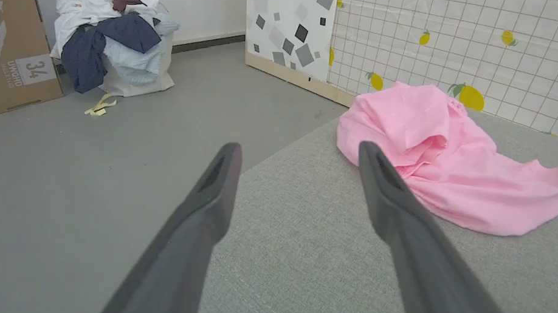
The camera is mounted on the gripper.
Looking through the camera, the point at 95,106 is about 1251 millimetres away.
The distance between the lens and the point at 555,131 is 807 millimetres.
Out of the point at 188,145 and the point at 507,149, the one further from the camera is the point at 188,145.
